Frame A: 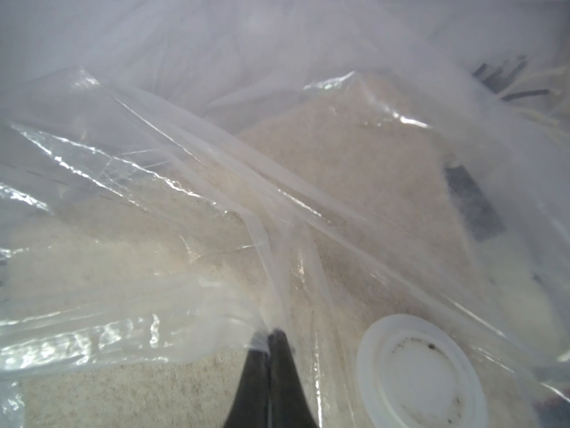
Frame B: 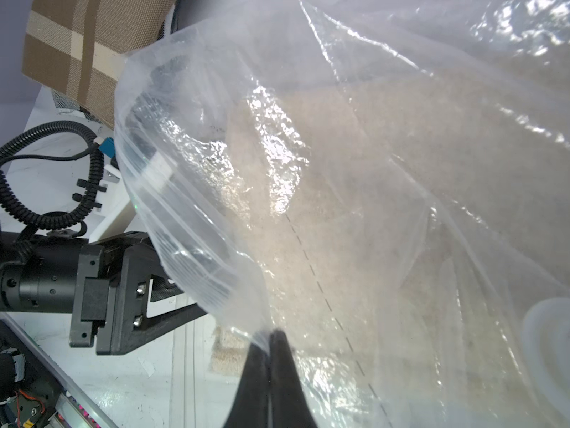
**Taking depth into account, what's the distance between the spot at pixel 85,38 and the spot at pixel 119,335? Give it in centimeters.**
40 cm

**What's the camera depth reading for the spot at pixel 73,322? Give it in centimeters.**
15 cm

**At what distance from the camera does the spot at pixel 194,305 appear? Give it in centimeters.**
19 cm

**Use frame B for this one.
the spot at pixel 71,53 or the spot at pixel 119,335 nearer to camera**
the spot at pixel 119,335

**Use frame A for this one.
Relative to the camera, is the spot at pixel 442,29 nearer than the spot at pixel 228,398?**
nope

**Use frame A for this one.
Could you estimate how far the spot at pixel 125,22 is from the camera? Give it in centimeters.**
25 cm

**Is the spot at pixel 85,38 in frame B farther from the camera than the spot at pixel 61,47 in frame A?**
yep

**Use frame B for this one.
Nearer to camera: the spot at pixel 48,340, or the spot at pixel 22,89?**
the spot at pixel 48,340

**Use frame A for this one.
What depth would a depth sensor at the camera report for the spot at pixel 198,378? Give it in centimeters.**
17 cm

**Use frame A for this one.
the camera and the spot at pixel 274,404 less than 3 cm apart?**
nope

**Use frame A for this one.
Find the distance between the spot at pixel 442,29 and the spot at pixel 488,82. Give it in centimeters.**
5 cm

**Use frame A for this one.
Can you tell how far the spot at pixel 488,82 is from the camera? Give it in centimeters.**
20 cm

